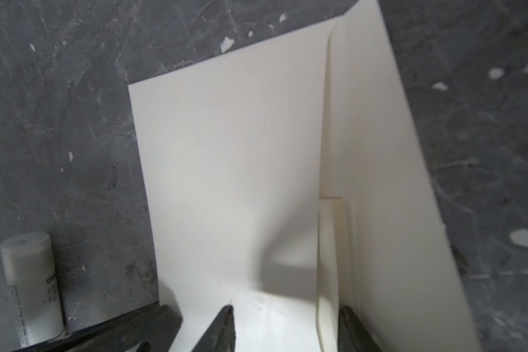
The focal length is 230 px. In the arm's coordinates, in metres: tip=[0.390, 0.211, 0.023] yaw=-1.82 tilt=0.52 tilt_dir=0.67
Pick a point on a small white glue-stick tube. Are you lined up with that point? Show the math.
Small white glue-stick tube: pixel (28, 258)
Where the gripper would land: (292, 302)
Gap right in the image ≈ -0.202 m
Gap up in the image ≈ -0.011 m, ignoring height (the point only appears above the landing spot because of the viewpoint)
Image right, in the arm's axes = (cos(yaw), sin(yaw)) = (cos(-1.82), sin(-1.82)) = (-0.247, -0.969)
Image up, in the arm's axes = (-sin(yaw), cos(yaw)) = (0.969, -0.247)
Move = gap right × image right + gap up × image up = -0.202 × (-0.247, -0.969) + (-0.011) × (0.969, -0.247) = (0.039, 0.198) m
Target = tip + move = (0.390, 0.211) + (0.039, 0.198) = (0.429, 0.409) m
Length of the move = √(0.039² + 0.198²) = 0.202 m
Lined up (within 0.02 m)? 0.202 ≥ 0.02, so no
